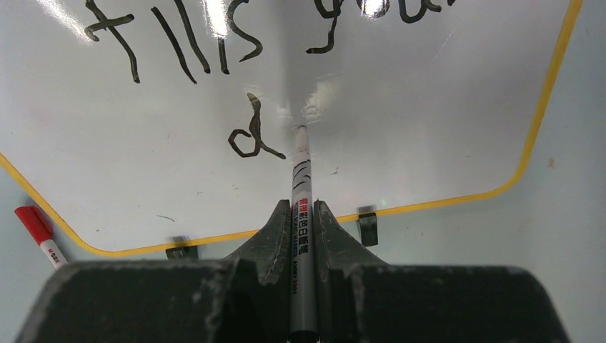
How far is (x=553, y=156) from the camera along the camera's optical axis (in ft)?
0.845

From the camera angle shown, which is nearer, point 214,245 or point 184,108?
point 184,108

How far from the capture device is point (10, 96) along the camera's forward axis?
0.570ft

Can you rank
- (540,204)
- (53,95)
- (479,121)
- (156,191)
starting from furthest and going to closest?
(540,204), (156,191), (479,121), (53,95)

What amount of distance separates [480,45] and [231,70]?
142 mm

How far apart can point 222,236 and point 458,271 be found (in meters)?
0.237

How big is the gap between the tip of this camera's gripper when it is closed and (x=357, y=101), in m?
0.080

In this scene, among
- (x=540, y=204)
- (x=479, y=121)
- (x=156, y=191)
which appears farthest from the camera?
(x=540, y=204)

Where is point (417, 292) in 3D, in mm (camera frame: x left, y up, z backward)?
(-12, -13, -32)

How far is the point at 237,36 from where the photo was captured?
16.4 cm

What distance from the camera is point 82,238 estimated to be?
0.242 meters

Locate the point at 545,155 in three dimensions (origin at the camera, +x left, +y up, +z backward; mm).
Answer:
(-204, 15, -258)

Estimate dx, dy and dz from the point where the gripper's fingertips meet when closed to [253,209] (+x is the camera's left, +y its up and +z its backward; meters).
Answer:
(0.040, -0.010, -0.086)

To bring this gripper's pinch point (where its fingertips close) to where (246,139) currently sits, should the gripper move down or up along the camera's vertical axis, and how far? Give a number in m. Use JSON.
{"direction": "up", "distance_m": 0.039}

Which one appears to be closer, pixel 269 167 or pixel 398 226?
pixel 269 167

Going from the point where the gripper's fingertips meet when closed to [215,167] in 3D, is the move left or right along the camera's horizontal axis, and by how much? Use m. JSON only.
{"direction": "left", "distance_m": 0.062}

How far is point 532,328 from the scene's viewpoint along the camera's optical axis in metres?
0.030

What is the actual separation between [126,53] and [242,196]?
11.5 cm

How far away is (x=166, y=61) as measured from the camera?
0.169 m

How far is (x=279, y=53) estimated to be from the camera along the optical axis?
0.170m

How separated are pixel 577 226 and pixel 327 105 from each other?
232 mm

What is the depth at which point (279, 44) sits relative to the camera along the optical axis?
0.550 feet

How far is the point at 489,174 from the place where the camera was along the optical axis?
0.745ft

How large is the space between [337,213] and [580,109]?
22.9 centimetres

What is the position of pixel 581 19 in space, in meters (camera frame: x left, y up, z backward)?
(-0.246, 0.137, -0.272)

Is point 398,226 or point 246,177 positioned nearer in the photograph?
point 246,177

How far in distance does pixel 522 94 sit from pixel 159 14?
0.215 m
